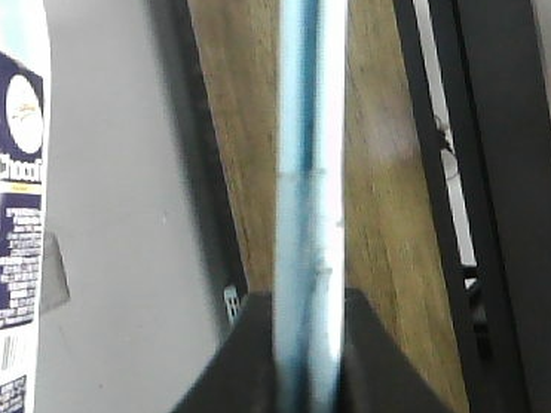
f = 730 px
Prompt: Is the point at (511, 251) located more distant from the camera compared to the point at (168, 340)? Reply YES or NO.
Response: NO.

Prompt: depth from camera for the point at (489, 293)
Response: ~1.186 m.

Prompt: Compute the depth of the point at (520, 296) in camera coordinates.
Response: ~1.131 m.

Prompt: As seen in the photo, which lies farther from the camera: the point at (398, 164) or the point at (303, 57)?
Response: The point at (398, 164).

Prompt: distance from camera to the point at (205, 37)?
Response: ~1.422 m.

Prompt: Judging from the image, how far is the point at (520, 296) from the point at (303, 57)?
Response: ~1.108 m.

